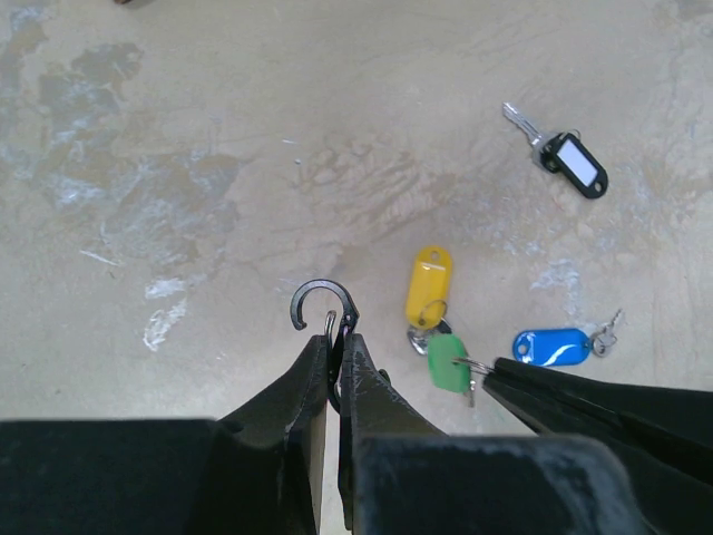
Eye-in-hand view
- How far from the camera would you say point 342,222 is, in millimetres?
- 253 mm
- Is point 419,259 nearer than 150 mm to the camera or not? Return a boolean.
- false
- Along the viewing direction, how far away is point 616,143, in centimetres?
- 27.4 cm
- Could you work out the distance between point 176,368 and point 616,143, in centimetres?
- 30.1 cm
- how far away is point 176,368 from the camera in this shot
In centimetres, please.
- 24.0 cm
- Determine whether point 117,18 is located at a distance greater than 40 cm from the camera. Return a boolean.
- false
